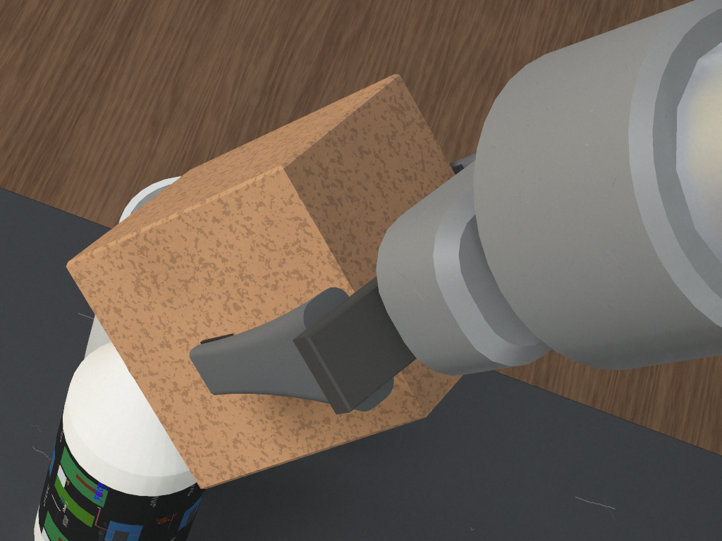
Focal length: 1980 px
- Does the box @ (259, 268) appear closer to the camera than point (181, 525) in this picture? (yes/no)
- yes
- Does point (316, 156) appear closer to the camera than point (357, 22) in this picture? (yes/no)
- yes
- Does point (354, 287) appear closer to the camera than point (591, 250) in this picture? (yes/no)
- no
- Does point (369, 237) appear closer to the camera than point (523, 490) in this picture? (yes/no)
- yes
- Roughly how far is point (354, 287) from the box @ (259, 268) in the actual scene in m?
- Approximately 0.025 m.
